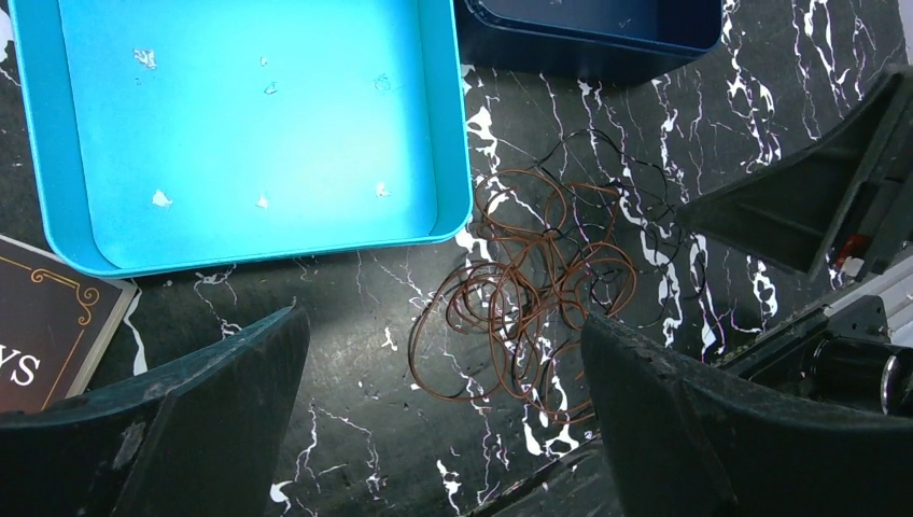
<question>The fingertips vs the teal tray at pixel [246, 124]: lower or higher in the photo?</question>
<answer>The fingertips are lower in the photo.</answer>
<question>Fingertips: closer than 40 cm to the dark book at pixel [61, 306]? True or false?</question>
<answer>true</answer>
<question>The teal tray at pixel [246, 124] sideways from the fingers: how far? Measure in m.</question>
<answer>It's 0.108 m left.</answer>
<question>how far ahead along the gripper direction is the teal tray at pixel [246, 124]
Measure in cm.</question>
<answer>The teal tray at pixel [246, 124]: 13.8 cm.</answer>
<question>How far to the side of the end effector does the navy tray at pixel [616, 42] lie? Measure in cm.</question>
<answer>10.3 cm right to line up with the navy tray at pixel [616, 42].</answer>
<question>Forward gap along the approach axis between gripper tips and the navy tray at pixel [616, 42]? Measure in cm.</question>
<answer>I'd say 19.6 cm.</answer>
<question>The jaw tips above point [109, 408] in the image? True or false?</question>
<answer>True.</answer>
